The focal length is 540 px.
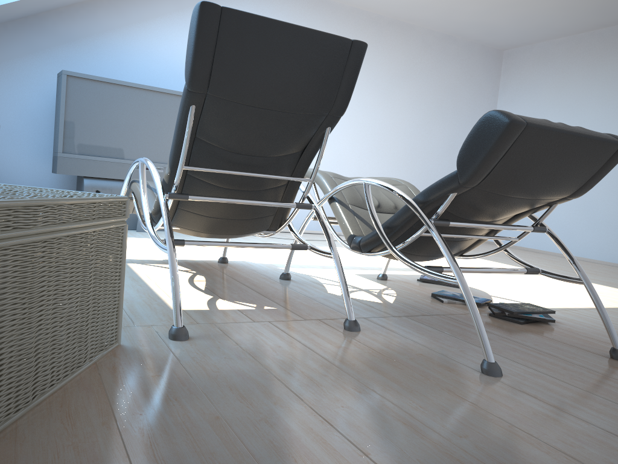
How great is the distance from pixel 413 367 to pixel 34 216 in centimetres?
131

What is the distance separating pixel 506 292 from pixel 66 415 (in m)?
3.14

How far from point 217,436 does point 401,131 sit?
21.7ft

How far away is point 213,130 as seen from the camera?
2285 mm

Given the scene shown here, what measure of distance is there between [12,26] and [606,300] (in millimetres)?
5698

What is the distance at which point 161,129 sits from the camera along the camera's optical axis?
5.46 m

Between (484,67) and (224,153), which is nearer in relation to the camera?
(224,153)

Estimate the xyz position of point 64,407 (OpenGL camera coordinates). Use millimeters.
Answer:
(-605, -434, -1326)

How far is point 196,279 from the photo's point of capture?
3.13 meters

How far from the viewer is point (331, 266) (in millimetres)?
4203

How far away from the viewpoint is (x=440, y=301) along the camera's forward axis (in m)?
3.17

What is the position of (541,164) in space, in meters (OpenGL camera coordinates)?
(0.92, 0.27, -2.13)

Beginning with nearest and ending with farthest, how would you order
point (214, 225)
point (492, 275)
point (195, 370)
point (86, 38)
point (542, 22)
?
point (195, 370), point (214, 225), point (492, 275), point (86, 38), point (542, 22)

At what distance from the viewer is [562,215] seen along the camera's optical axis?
714cm

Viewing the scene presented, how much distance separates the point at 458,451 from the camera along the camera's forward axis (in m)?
1.29

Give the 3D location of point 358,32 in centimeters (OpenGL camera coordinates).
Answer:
(64, 257, -692)

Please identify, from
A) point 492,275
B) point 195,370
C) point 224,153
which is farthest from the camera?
point 492,275

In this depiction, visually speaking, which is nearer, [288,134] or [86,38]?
[288,134]

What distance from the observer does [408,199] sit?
2.35 m

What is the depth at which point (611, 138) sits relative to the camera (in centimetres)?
220

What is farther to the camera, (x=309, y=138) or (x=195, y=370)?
(x=309, y=138)

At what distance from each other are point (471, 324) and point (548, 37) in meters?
6.13

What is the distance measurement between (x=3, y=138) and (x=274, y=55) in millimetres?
4187
